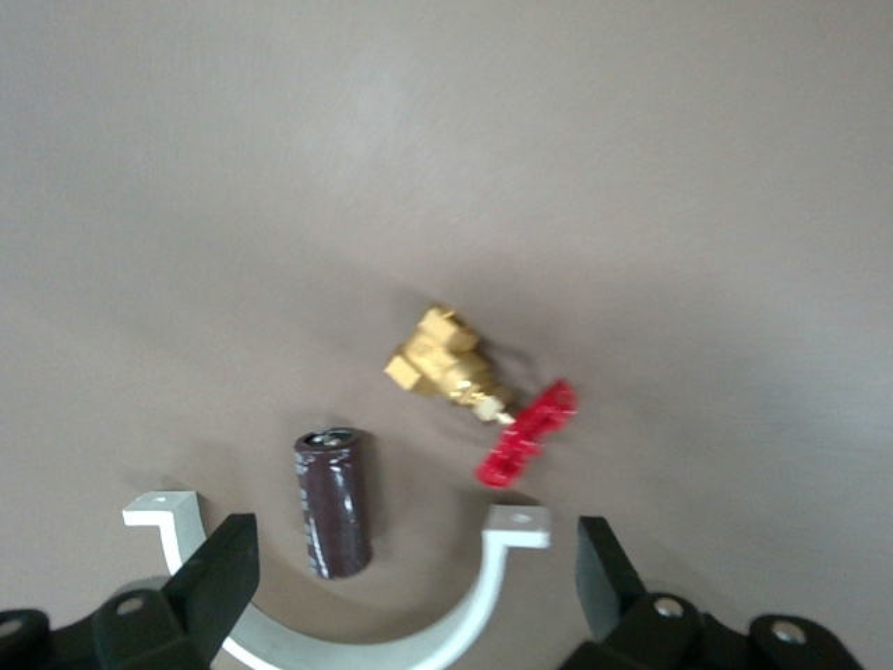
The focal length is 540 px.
Input: The dark brown capacitor, length end to end? (in inches) Leave out the unit.
Output: 2.6
Input: With the gripper opened to 2.2 in, will the dark brown capacitor fit between the fingers?
Output: Yes
Input: Could you estimate how far the white arc bracket is from the camera? (in inches) Leave out the unit.
Output: 9.5
